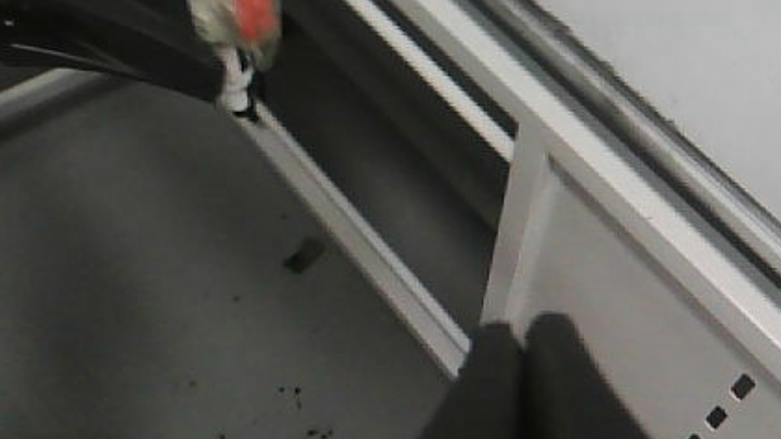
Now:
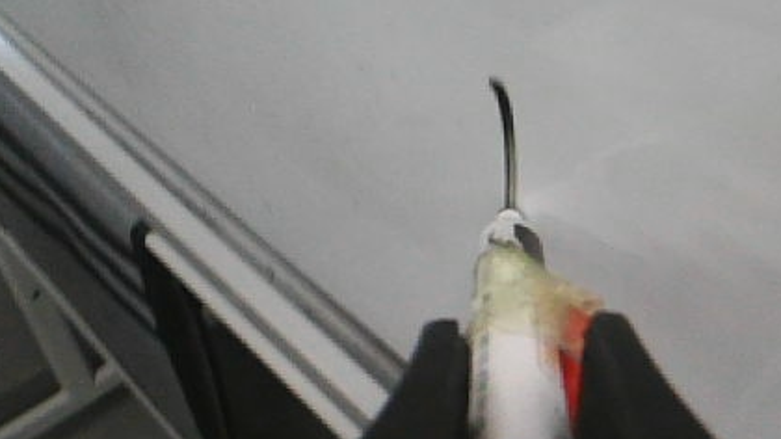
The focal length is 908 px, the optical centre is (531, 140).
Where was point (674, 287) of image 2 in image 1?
out of view
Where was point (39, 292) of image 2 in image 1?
out of view
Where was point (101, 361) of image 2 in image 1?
hidden
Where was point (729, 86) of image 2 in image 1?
out of view
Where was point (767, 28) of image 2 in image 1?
out of view
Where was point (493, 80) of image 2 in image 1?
out of view
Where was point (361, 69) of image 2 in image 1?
out of view
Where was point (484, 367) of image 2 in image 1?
moved
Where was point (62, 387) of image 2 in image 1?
hidden
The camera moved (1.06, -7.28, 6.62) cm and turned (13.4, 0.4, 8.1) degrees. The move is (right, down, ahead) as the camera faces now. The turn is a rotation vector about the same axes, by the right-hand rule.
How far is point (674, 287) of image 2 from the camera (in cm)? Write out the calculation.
Match in image 1: out of view, so can't triangulate
Estimated depth ≈ 19.2 cm
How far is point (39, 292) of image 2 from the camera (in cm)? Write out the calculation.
Match in image 1: out of view, so can't triangulate
Estimated depth ≈ 110.5 cm
